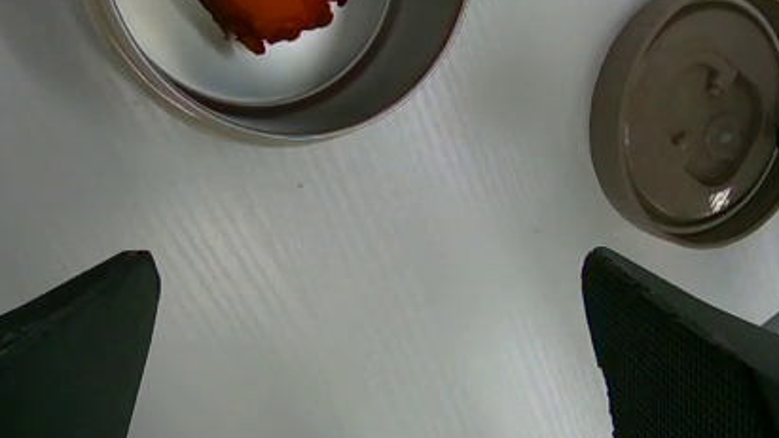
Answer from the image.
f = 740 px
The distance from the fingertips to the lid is 0.24 m.
